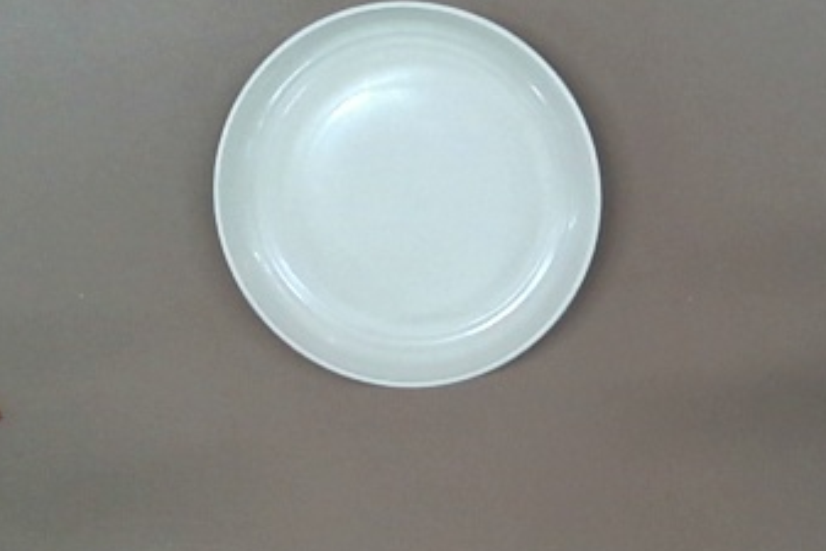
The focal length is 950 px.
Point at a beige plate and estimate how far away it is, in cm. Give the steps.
Location: (405, 197)
Edge pixels: (269, 56), (545, 331)
Span in the image = √((545 - 269)² + (331 - 56)²) = 390 px
Physical span ≈ 19.8 cm
Depth = focal length × physical span / span in the image = 950 × 19.8 / 390 = 48.2 cm
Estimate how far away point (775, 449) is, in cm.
53.8
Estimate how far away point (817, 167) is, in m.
0.499
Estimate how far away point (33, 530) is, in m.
0.566
